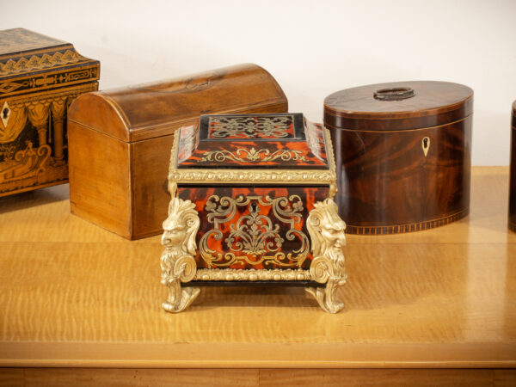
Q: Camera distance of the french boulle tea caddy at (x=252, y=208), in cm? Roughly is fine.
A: 100
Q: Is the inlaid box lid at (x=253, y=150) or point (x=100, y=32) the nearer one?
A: inlaid box lid at (x=253, y=150)
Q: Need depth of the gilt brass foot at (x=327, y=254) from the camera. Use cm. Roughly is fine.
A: 101
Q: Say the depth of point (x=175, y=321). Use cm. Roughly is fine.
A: 102
